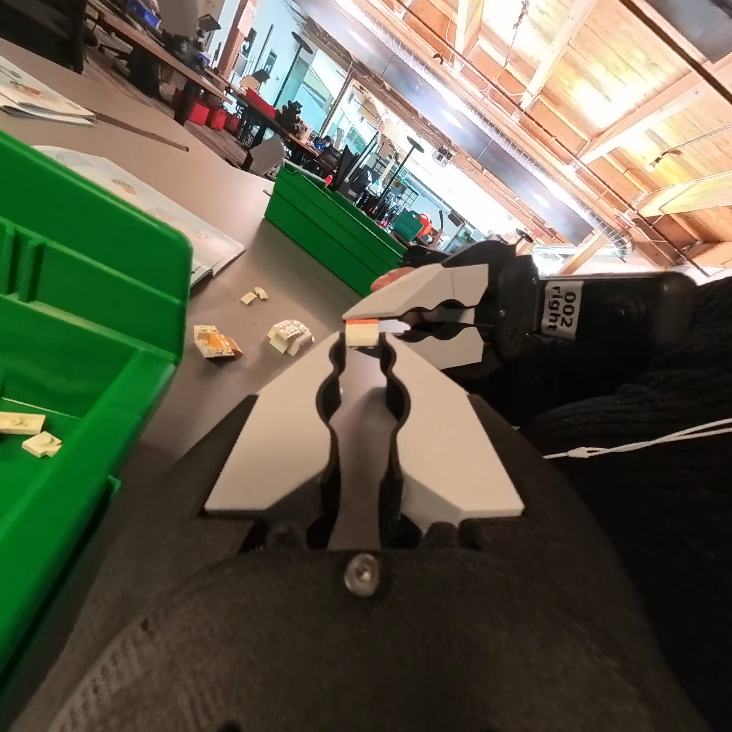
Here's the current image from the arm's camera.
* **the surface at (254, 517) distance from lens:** 6.3 cm
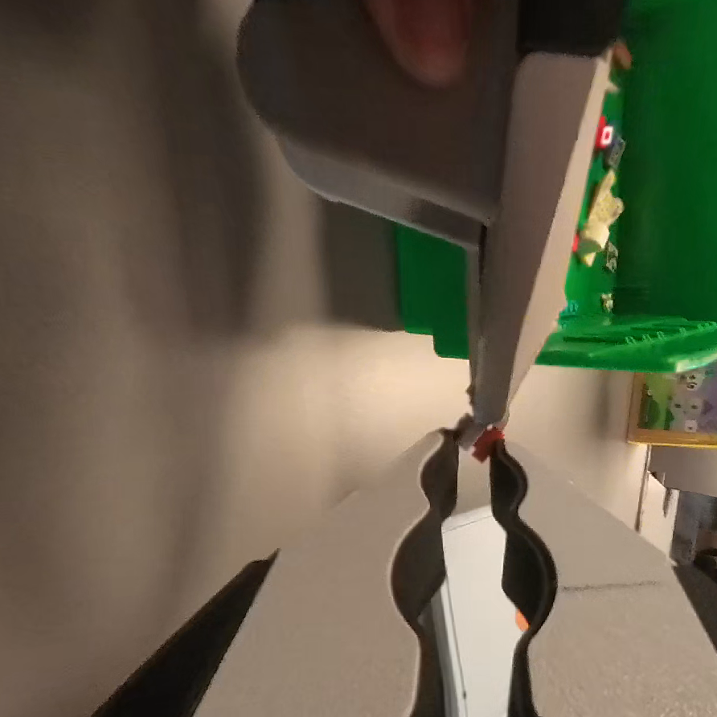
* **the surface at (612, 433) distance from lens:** 46.7 cm
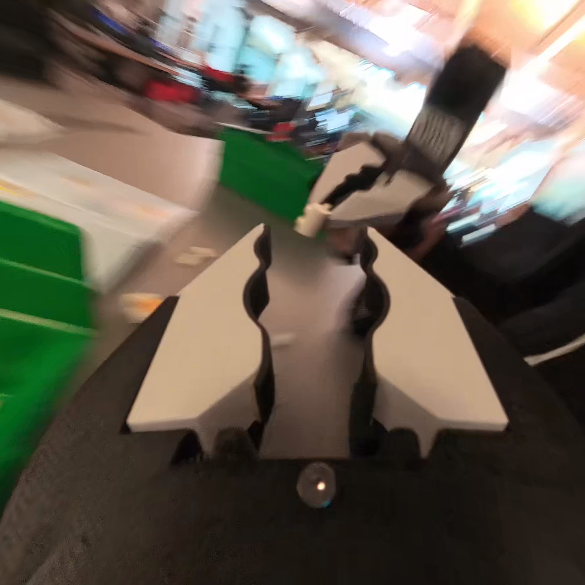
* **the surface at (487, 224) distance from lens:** 447.1 cm
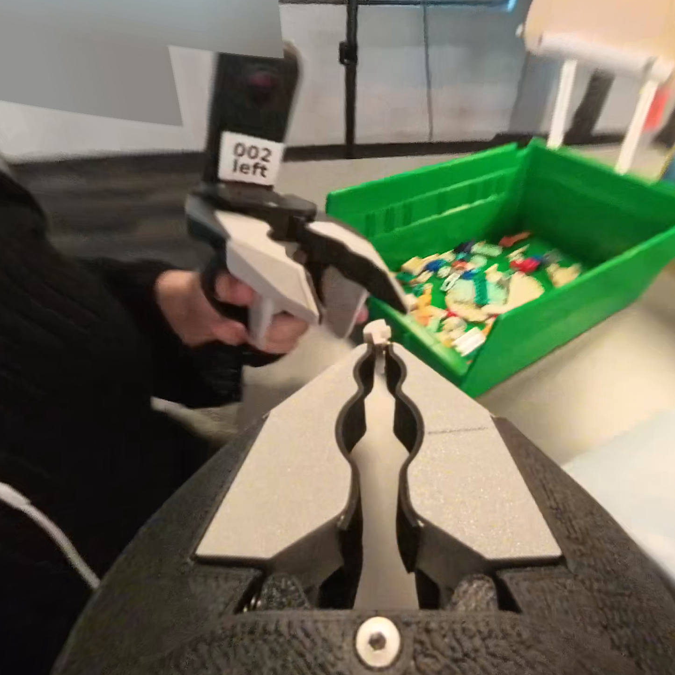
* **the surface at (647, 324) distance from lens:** 34.9 cm
